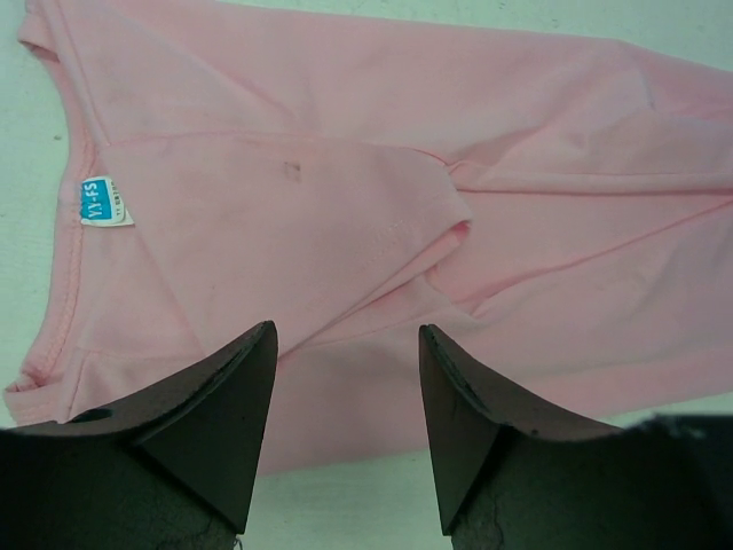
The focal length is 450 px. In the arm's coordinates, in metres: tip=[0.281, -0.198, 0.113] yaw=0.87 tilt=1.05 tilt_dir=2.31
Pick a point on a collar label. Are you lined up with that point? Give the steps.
Collar label: at (101, 203)
Spot straight below the gripper: (316, 337)
Offset right in the image ≈ -0.112 m
Offset up in the image ≈ 0.066 m
Image right, in the arm's axes = (cos(yaw), sin(yaw)) = (cos(0.87), sin(0.87)) = (0.645, 0.764)
Image up, in the arm's axes = (-sin(yaw), cos(yaw)) = (-0.764, 0.645)
Move = offset right × image right + offset up × image up = -0.112 × (0.645, 0.764) + 0.066 × (-0.764, 0.645) = (-0.123, -0.043) m
New position = tip + move = (0.281, -0.198) + (-0.123, -0.043) = (0.158, -0.241) m
Length of the move = √((-0.123)² + (-0.043)²) = 0.130 m
Lined up (within 0.02 m)? 0.130 ≥ 0.02, so no
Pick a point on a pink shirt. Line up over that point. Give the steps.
Pink shirt: at (345, 150)
Spot straight below the gripper: (316, 337)
Offset right in the image ≈ 0.013 m
Offset up in the image ≈ 0.105 m
Image right, in the arm's axes = (cos(yaw), sin(yaw)) = (cos(0.87), sin(0.87)) = (0.645, 0.764)
Image up, in the arm's axes = (-sin(yaw), cos(yaw)) = (-0.764, 0.645)
Move = offset right × image right + offset up × image up = 0.013 × (0.645, 0.764) + 0.105 × (-0.764, 0.645) = (-0.072, 0.078) m
New position = tip + move = (0.281, -0.198) + (-0.072, 0.078) = (0.209, -0.120) m
Length of the move = √((-0.072)² + 0.078²) = 0.106 m
Lined up to begin with (within 0.02 m)? 0.106 ≥ 0.02, so no
